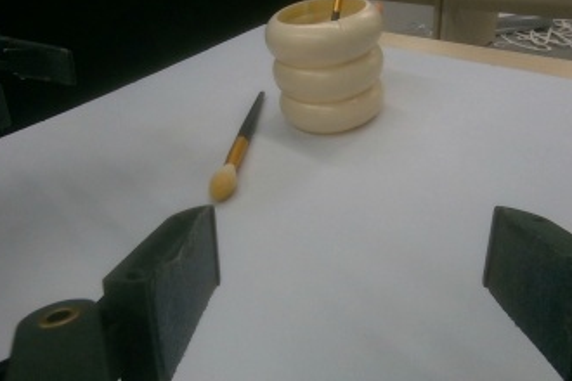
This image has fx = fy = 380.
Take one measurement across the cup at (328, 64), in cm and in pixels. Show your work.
Physical span ~ 9.3 cm
Endpoints: (274, 64), (382, 64)
Apparent span = 382 - 274 = 108 px
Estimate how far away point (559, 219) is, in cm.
24.0
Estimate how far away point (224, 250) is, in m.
0.26
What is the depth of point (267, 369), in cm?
19.4
